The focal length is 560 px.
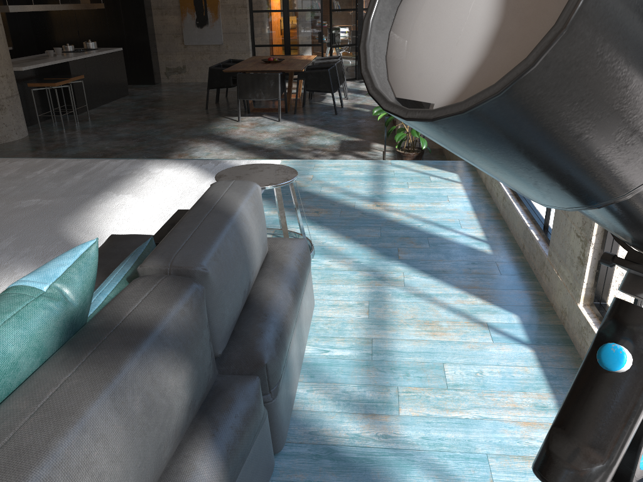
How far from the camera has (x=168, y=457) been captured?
125 centimetres

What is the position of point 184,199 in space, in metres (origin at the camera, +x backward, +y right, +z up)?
(-4.11, -1.01, 0.30)

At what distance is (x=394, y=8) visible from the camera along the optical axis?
11.4 inches

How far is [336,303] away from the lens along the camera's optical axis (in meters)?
2.69

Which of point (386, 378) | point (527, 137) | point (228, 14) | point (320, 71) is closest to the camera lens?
point (527, 137)

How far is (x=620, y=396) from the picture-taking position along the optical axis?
1.51 ft

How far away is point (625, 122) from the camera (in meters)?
0.25

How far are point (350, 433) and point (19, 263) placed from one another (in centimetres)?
226

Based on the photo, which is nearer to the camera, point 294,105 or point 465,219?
point 465,219

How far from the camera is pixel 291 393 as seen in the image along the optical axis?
195cm

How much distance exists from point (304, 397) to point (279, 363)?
1.24ft

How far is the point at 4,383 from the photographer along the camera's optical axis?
106 centimetres

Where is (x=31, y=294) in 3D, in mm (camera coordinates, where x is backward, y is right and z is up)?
(-1185, -617, -114)

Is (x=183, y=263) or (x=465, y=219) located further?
(x=465, y=219)

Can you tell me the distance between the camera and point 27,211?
12.9 ft

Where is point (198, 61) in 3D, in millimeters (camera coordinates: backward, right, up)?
(-13224, -2930, 4272)

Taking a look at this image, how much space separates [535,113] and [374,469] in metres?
1.70

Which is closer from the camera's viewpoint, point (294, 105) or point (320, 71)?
point (320, 71)

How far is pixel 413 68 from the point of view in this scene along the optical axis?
27cm

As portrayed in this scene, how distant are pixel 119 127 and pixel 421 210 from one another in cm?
648

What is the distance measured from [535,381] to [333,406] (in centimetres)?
78

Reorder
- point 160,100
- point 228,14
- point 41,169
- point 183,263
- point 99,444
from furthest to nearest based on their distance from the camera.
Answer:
point 228,14
point 160,100
point 41,169
point 183,263
point 99,444

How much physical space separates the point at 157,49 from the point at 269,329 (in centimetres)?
1292
